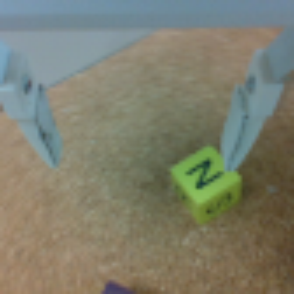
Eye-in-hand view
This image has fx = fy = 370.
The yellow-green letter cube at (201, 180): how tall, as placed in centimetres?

about 3.5 centimetres

